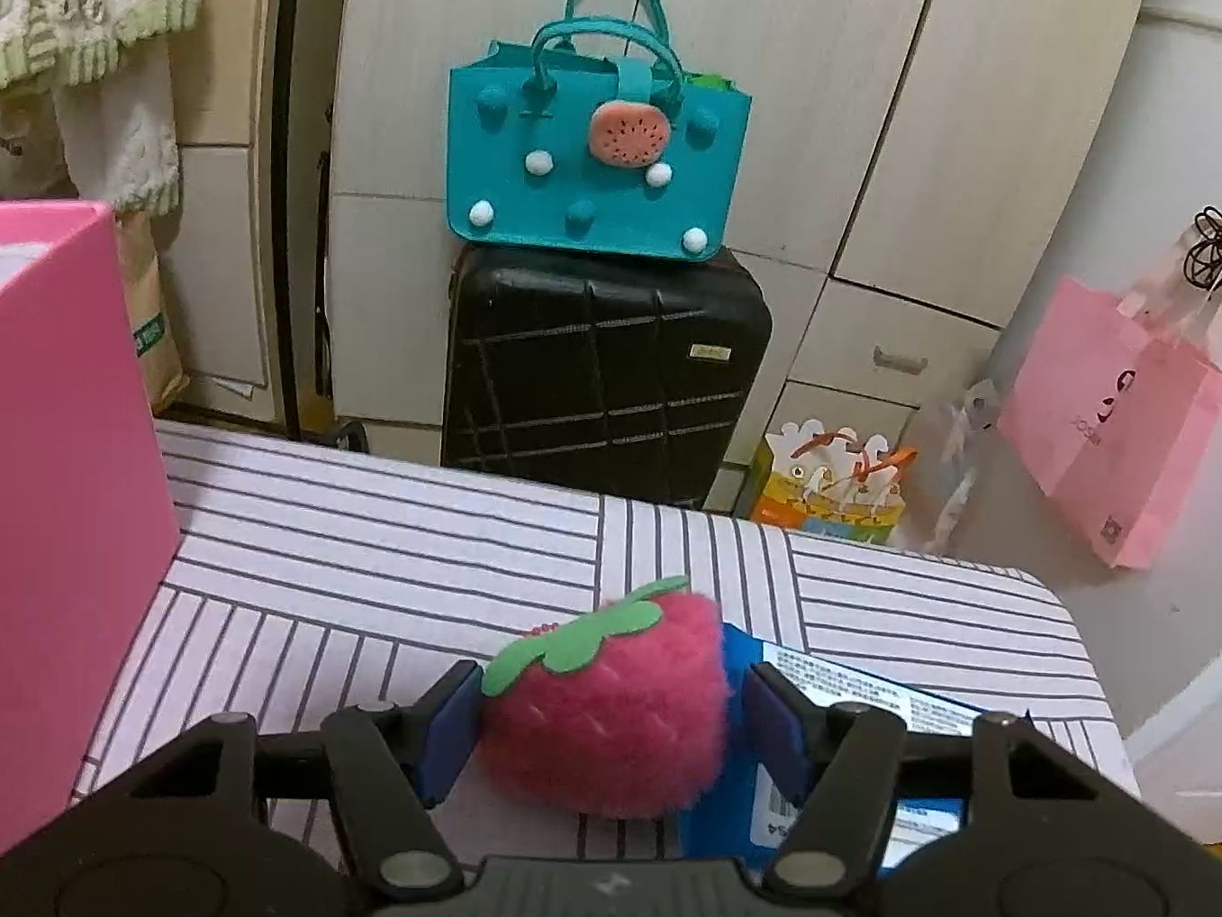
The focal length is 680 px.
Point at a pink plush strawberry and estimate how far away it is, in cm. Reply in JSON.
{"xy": [603, 716], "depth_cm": 13.6}
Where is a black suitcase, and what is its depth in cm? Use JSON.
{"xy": [603, 375], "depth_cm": 72.6}
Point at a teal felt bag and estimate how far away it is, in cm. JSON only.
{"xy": [609, 155], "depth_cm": 58.1}
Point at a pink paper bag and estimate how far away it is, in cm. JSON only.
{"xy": [1114, 403], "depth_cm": 62.9}
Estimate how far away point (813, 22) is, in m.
0.629
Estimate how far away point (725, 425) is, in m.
0.798
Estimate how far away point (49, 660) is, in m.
0.112
